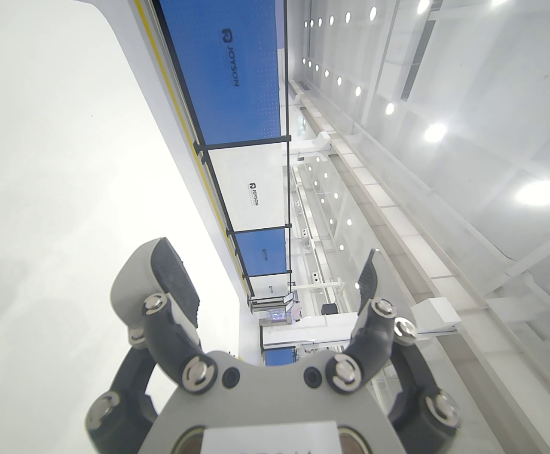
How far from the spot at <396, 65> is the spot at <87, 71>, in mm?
About 5457 mm
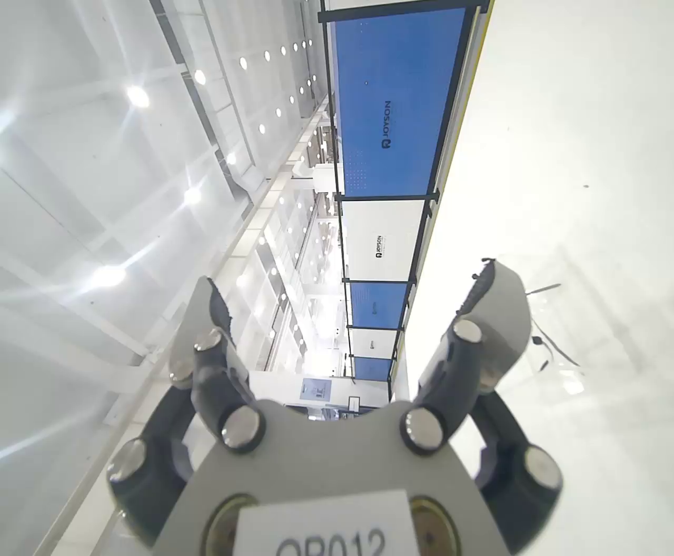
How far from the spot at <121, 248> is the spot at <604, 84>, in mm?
About 4576 mm
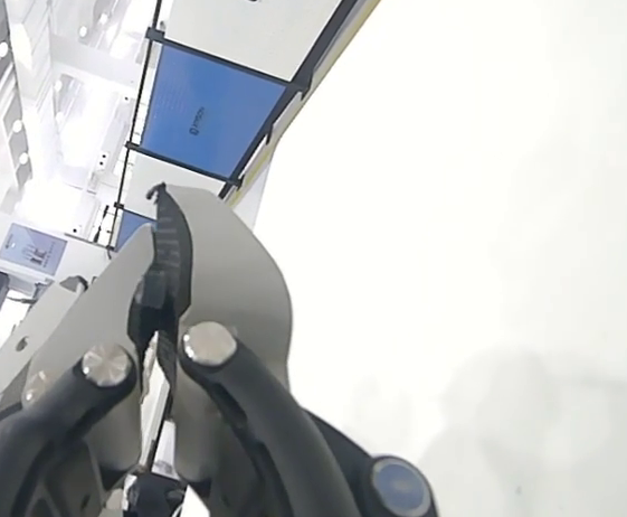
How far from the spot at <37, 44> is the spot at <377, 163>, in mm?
About 8181 mm
